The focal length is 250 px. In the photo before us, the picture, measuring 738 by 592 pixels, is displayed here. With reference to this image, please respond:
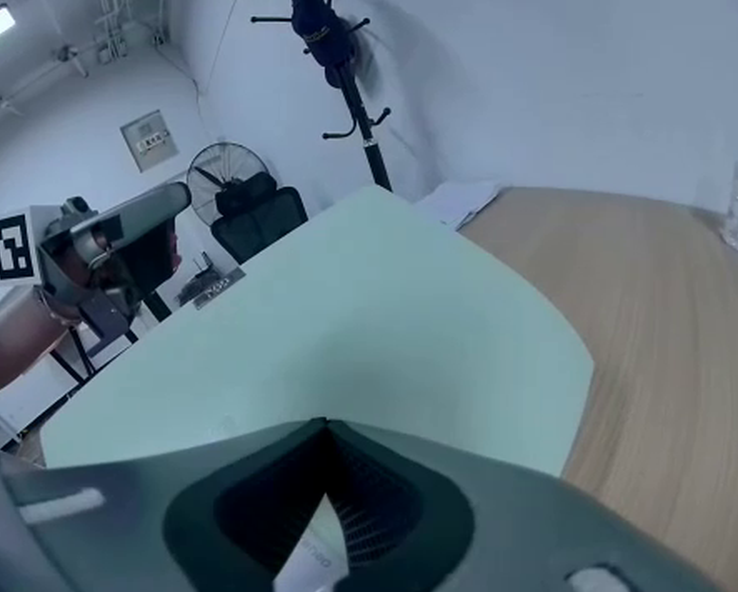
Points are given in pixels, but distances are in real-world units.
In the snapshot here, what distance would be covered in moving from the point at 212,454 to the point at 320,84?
4.308 feet

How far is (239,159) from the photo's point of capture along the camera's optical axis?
1.578 meters

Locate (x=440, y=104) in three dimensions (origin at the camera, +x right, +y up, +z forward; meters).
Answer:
(0.239, 0.587, 0.675)

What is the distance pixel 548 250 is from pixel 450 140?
1.786ft

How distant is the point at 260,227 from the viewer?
3.919ft

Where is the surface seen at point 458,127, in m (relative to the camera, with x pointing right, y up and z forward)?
(0.289, 0.510, 0.688)

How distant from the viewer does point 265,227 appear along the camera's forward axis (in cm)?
120.5

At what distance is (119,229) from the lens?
0.139 meters

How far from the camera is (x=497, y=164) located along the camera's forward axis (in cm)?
67.7

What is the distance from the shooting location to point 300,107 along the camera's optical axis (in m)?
1.091

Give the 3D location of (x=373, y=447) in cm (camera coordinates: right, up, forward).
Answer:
(0.3, -5.3, 8.1)

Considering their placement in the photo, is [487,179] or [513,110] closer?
[513,110]

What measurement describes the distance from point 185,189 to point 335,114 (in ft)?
3.557

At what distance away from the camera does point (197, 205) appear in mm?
1700

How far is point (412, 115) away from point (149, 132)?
2601 millimetres

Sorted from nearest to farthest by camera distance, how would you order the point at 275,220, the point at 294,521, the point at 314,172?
the point at 294,521
the point at 275,220
the point at 314,172

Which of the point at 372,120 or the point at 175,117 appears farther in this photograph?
the point at 175,117

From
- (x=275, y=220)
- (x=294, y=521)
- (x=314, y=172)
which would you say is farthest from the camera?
(x=314, y=172)

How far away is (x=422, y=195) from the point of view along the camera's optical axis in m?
0.954

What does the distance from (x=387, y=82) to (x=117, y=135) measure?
2.616 metres

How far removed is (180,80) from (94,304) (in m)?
3.086

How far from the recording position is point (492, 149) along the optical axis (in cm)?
66.1
